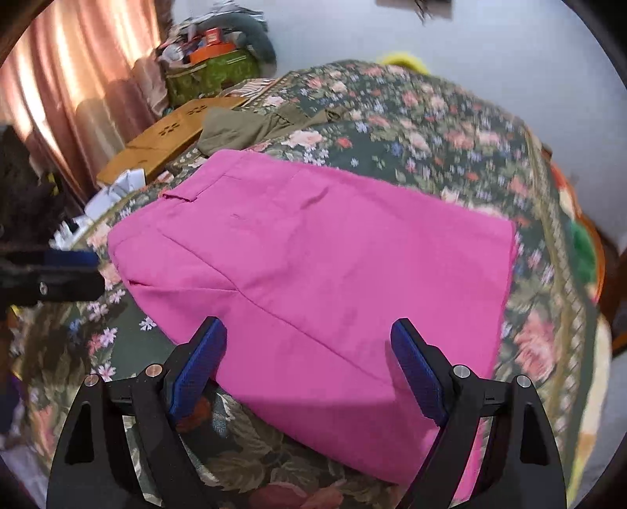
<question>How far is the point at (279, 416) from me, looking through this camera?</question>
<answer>roughly 8.8 cm</answer>
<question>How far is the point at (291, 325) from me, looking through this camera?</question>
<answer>roughly 12.0 cm</answer>
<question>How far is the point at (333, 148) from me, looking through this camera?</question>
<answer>roughly 28.8 cm</answer>
